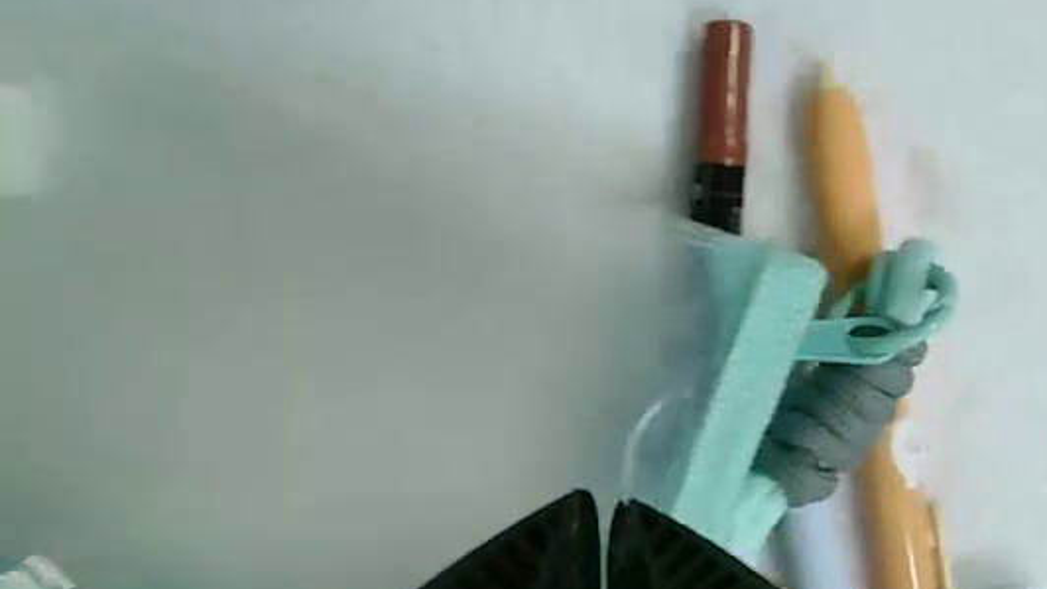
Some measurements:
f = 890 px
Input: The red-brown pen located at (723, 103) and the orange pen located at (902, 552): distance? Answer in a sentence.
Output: A straight line from the red-brown pen located at (723, 103) to the orange pen located at (902, 552) would be 0.095 m long.
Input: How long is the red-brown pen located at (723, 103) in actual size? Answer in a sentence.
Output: Tip to tip, the red-brown pen located at (723, 103) measures about 0.038 m.
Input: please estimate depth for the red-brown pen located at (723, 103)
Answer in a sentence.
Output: In this image, the depth of the red-brown pen located at (723, 103) is roughly 0.166 m.
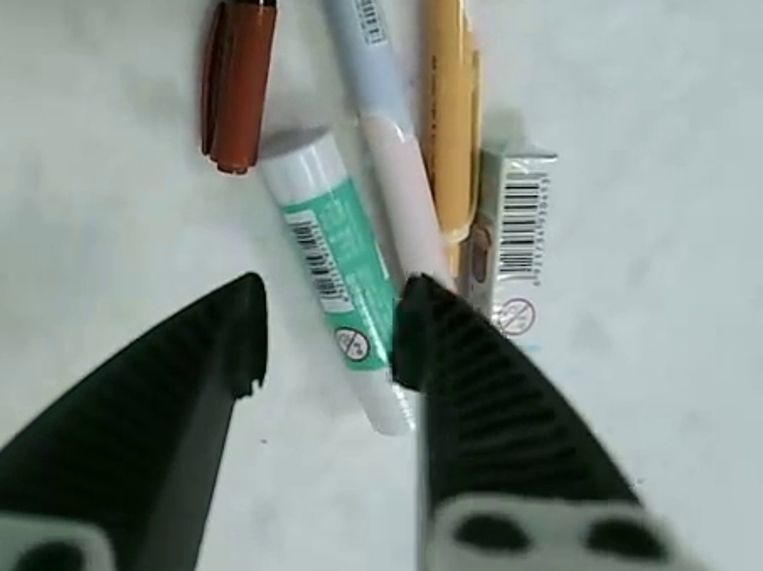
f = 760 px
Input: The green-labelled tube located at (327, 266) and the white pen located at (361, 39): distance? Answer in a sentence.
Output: A straight line from the green-labelled tube to the white pen would be 0.057 m long.
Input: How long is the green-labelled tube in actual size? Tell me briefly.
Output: Tip to tip, the green-labelled tube measures about 0.083 m.
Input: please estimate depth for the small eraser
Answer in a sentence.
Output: In this image, the depth of the small eraser is roughly 0.195 m.
